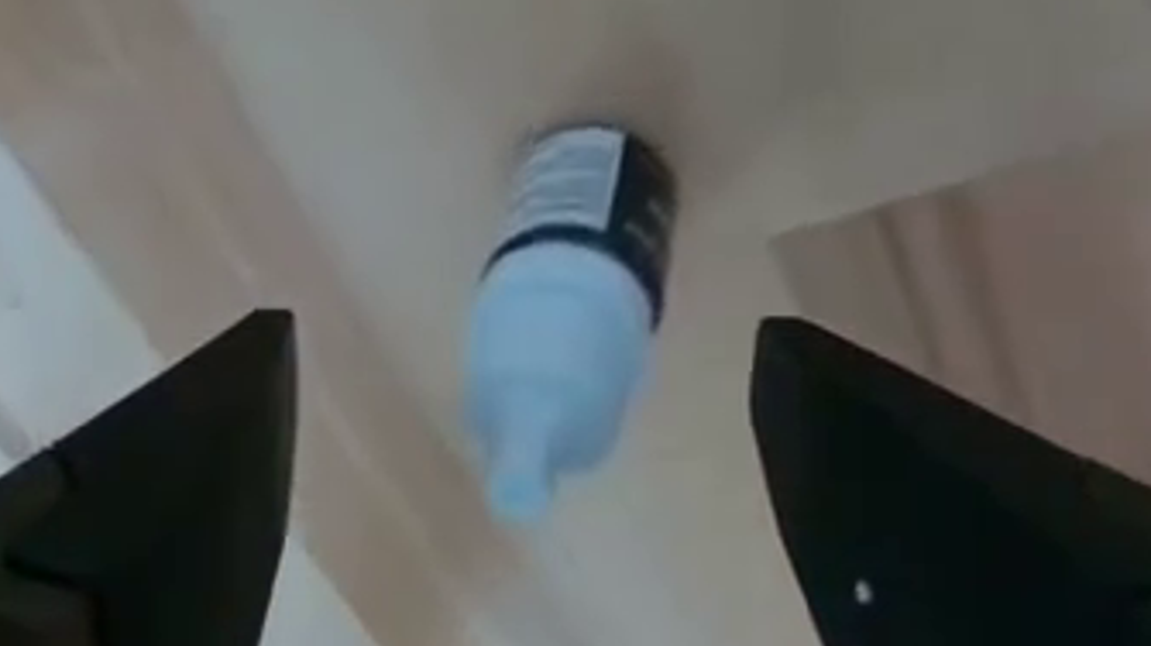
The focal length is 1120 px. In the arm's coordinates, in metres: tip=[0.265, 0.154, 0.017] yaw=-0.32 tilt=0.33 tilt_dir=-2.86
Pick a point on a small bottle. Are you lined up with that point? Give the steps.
Small bottle: at (568, 293)
Where the gripper would land: (533, 357)
Gap right in the picture ≈ 0.003 m
Gap up in the picture ≈ 0.010 m
Picture right, in the arm's axes = (cos(yaw), sin(yaw)) = (cos(-0.32), sin(-0.32)) = (0.949, -0.315)
Picture up, in the arm's axes = (-sin(yaw), cos(yaw)) = (0.315, 0.949)
Move = gap right × picture right + gap up × picture up = 0.003 × (0.949, -0.315) + 0.010 × (0.315, 0.949) = (0.006, 0.009) m
Target = tip + move = (0.265, 0.154) + (0.006, 0.009) = (0.271, 0.163) m
Distance to move = √(0.006² + 0.009²) = 0.011 m
Lined up (within 0.02 m)? 0.011 < 0.02, so yes
